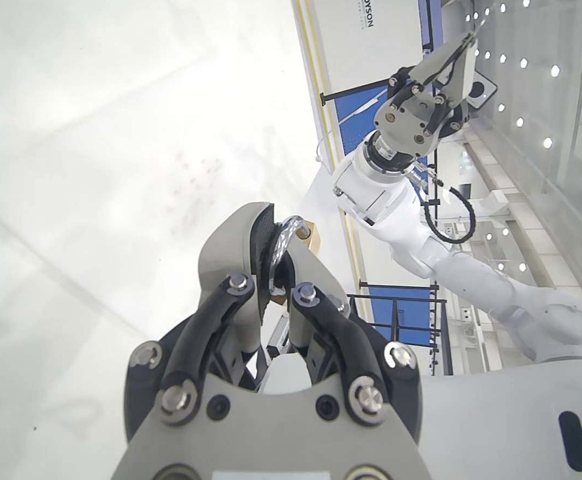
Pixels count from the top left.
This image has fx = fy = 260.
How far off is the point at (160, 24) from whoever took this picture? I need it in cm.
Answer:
approximately 24.1 centimetres
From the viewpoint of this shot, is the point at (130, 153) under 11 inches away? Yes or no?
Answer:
yes
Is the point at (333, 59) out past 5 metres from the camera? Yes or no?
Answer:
no
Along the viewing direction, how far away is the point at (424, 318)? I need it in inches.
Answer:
approximately 154.5 inches
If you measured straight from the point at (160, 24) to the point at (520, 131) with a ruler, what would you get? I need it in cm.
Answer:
approximately 757.2 centimetres
